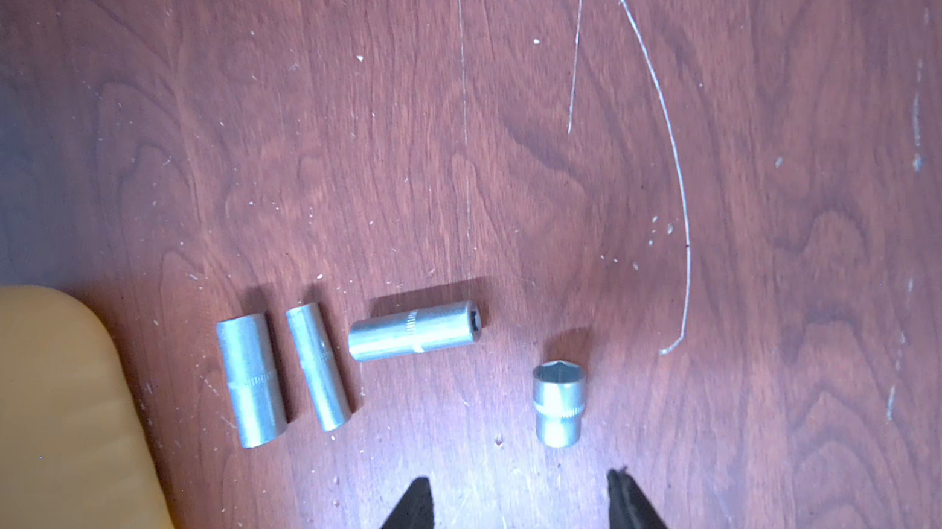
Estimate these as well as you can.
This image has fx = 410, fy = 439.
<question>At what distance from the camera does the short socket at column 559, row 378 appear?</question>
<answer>Looks like 5.3 in.</answer>
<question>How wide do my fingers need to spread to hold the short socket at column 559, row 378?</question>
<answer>That'd be about 0.7 in.</answer>
